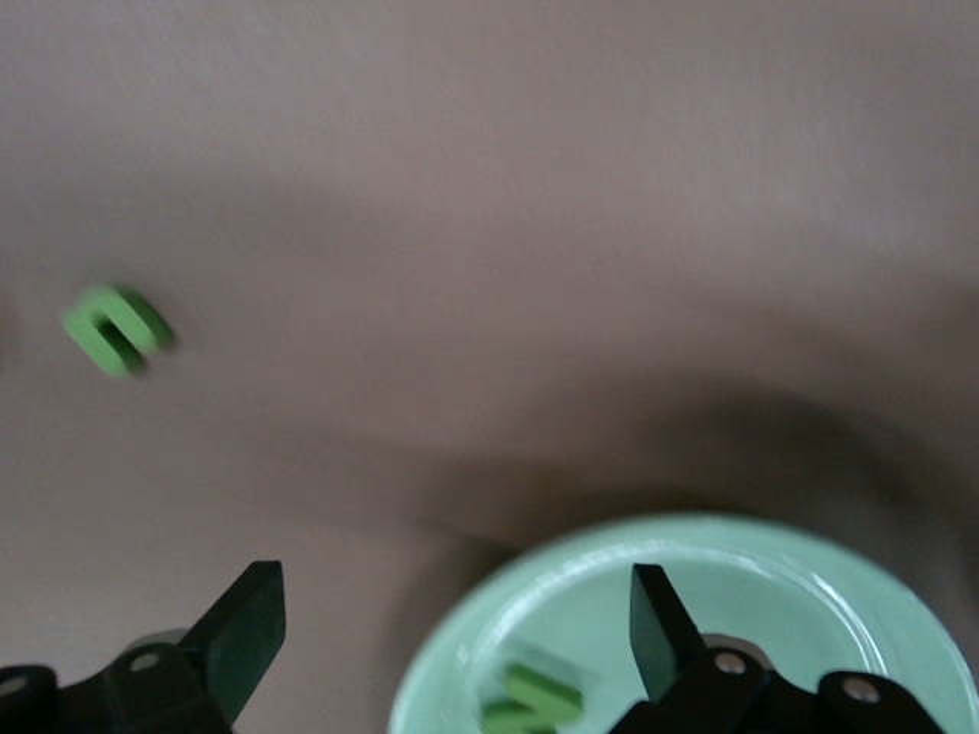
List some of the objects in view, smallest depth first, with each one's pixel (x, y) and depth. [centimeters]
1. green letter: [115, 328], 19.4 cm
2. light green plate: [814, 606], 20.6 cm

